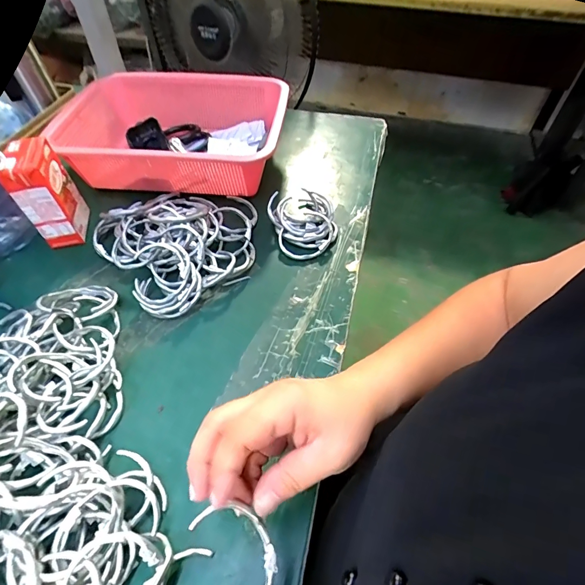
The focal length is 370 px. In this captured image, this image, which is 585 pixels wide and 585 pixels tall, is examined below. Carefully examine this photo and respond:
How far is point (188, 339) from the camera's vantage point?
369mm

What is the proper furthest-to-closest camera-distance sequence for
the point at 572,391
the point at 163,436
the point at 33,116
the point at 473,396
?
the point at 33,116 > the point at 163,436 > the point at 473,396 > the point at 572,391

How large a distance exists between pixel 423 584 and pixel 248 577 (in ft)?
0.500

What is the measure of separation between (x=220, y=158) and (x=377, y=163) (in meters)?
0.240

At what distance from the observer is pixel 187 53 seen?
748 millimetres

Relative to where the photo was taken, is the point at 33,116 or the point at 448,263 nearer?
the point at 33,116

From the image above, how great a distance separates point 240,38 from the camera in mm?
663

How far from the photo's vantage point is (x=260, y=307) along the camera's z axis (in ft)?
1.299

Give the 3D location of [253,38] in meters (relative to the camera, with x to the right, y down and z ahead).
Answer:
(-0.071, -0.470, 0.680)

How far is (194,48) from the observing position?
72.3 cm

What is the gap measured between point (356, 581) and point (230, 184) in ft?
1.406

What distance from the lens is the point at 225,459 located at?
0.678 ft

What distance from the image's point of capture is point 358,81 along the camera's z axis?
1.823m

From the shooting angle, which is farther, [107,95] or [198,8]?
[198,8]

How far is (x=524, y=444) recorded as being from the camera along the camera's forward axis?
6.57 inches

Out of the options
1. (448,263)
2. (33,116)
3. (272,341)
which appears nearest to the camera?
(272,341)

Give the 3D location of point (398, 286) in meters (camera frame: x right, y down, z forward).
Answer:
(0.382, -0.021, 1.333)

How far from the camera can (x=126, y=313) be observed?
1.288 feet

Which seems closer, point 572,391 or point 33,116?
point 572,391

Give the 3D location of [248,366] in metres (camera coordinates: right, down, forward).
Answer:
(-0.042, 0.071, 0.354)

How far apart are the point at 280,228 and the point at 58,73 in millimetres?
1880

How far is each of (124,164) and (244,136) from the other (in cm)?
18.1

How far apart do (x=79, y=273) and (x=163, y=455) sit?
0.805 feet
